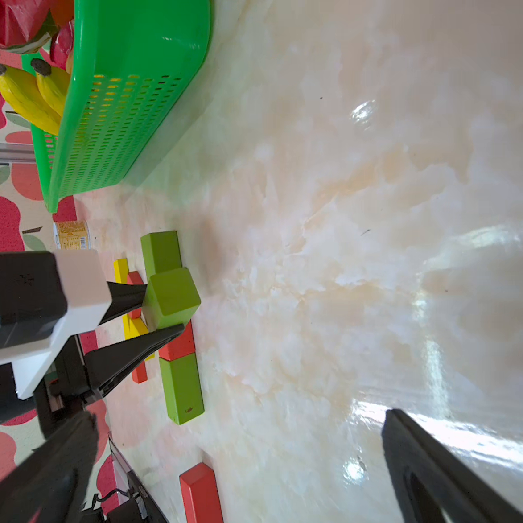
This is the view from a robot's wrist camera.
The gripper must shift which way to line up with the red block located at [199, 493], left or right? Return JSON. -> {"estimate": "left"}
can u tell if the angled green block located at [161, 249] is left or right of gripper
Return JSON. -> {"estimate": "left"}
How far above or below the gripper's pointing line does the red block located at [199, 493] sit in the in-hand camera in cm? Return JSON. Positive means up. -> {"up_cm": -25}
